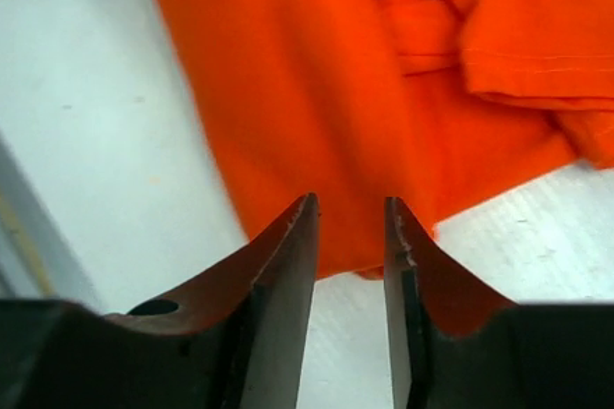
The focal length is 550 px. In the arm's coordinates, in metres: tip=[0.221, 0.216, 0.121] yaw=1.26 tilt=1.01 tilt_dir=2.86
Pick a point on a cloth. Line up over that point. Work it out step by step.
Cloth: pixel (430, 4)
Spot straight below the gripper: (366, 212)
Gap right in the image ~ 0.027 m
Gap up in the image ~ 0.095 m
Image right, in the arm's axes = (cos(yaw), sin(yaw)) = (cos(1.26), sin(1.26)) = (0.306, 0.952)
Image up, in the arm's axes = (-sin(yaw), cos(yaw)) = (-0.952, 0.306)
Move = gap right * image right + gap up * image up = 0.027 * (0.306, 0.952) + 0.095 * (-0.952, 0.306) = (-0.082, 0.055) m
New position = tip + move = (0.221, 0.216) + (-0.082, 0.055) = (0.139, 0.271) m
Length of the move = sqrt((-0.082)**2 + 0.055**2) = 0.099 m
Already lined up (within 0.02 m)? 0.099 >= 0.02, so no
